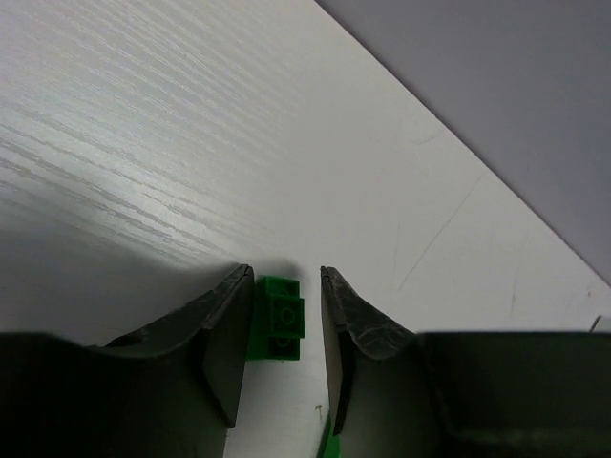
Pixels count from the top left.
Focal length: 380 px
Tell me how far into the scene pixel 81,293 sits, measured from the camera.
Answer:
about 11.9 cm
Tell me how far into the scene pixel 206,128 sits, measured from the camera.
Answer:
about 13.8 cm
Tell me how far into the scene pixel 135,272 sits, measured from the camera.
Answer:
about 12.7 cm
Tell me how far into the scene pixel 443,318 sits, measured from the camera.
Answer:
about 21.9 cm
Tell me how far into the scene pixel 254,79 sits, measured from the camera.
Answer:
about 14.7 cm
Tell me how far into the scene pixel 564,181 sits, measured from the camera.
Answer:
about 22.8 cm
